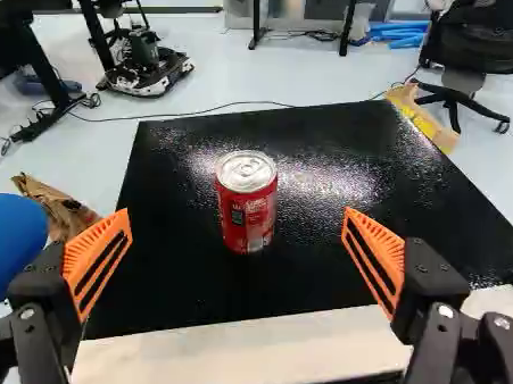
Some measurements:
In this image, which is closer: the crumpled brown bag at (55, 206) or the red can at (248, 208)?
The red can
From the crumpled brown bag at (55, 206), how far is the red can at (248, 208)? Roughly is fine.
1.02 m
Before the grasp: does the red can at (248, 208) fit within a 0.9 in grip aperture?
Nope
